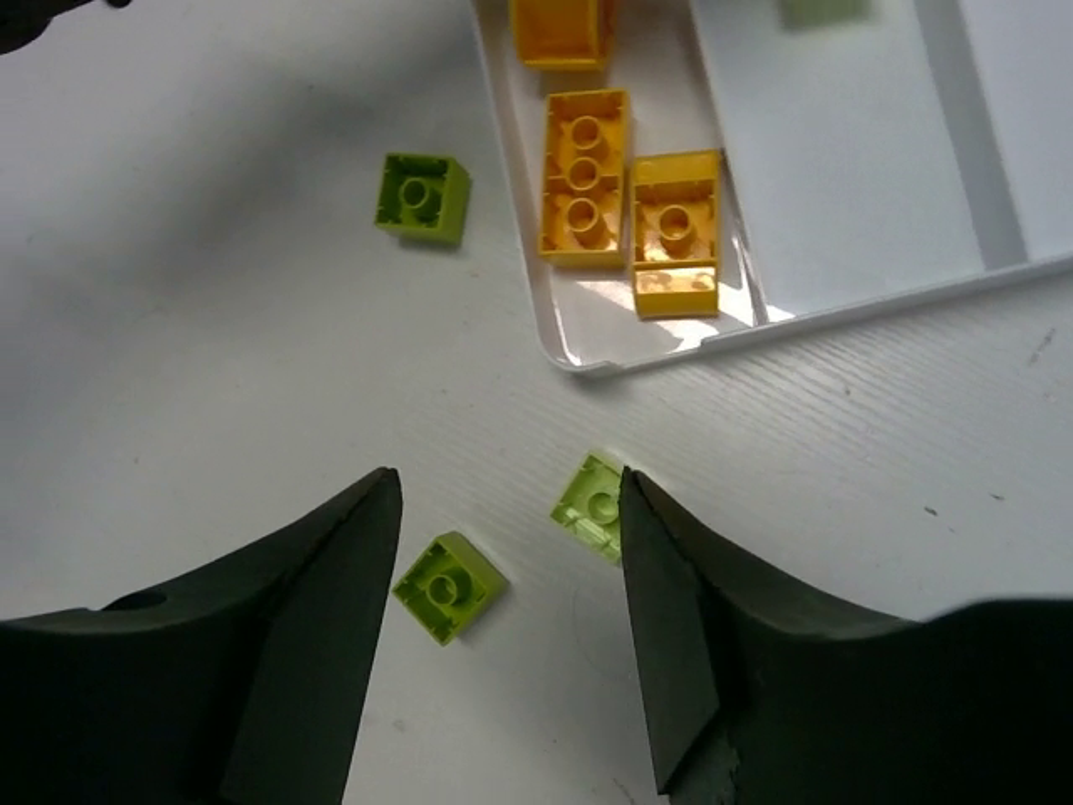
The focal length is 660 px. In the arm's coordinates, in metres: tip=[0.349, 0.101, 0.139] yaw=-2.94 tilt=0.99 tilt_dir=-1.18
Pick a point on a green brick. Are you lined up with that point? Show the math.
Green brick: pixel (587, 510)
Spot straight below the gripper: (594, 477)
Gap right in the picture ≈ -0.002 m
Gap up in the picture ≈ -0.013 m
Picture right, in the arm's axes = (cos(yaw), sin(yaw)) = (cos(-2.94), sin(-2.94)) = (-0.980, -0.200)
Picture up, in the arm's axes = (-sin(yaw), cos(yaw)) = (0.200, -0.980)
Move = gap right · picture right + gap up · picture up = -0.002 · (-0.980, -0.200) + (-0.013) · (0.200, -0.980) = (-0.001, 0.013) m
Goal = tip + move = (0.349, 0.101) + (-0.001, 0.013) = (0.348, 0.114) m
Distance to move = √((-0.001)² + 0.013²) = 0.013 m
Lined up (within 0.02 m)? 0.013 < 0.02, so yes
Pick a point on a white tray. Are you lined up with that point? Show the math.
White tray: pixel (902, 171)
Spot straight below the gripper: (594, 477)
Gap right in the picture ≈ 0.114 m
Gap up in the picture ≈ 0.114 m
Picture right, in the arm's axes = (cos(yaw), sin(yaw)) = (cos(-2.94), sin(-2.94)) = (-0.980, -0.200)
Picture up, in the arm's axes = (-sin(yaw), cos(yaw)) = (0.200, -0.980)
Move = gap right · picture right + gap up · picture up = 0.114 · (-0.980, -0.200) + 0.114 · (0.200, -0.980) = (-0.089, -0.135) m
Goal = tip + move = (0.349, 0.101) + (-0.089, -0.135) = (0.260, -0.034) m
Distance to move = √((-0.089)² + (-0.135)²) = 0.162 m
Lined up (within 0.02 m)? 0.162 ≥ 0.02, so no
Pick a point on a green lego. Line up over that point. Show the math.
Green lego: pixel (448, 587)
Spot straight below the gripper: (594, 477)
Gap right in the picture ≈ -0.063 m
Gap up in the picture ≈ -0.046 m
Picture right, in the arm's axes = (cos(yaw), sin(yaw)) = (cos(-2.94), sin(-2.94)) = (-0.980, -0.200)
Picture up, in the arm's axes = (-sin(yaw), cos(yaw)) = (0.200, -0.980)
Move = gap right · picture right + gap up · picture up = -0.063 · (-0.980, -0.200) + (-0.046) · (0.200, -0.980) = (0.053, 0.058) m
Goal = tip + move = (0.349, 0.101) + (0.053, 0.058) = (0.402, 0.159) m
Distance to move = √(0.053² + 0.058²) = 0.079 m
Lined up to begin with (within 0.02 m)? 0.079 ≥ 0.02, so no
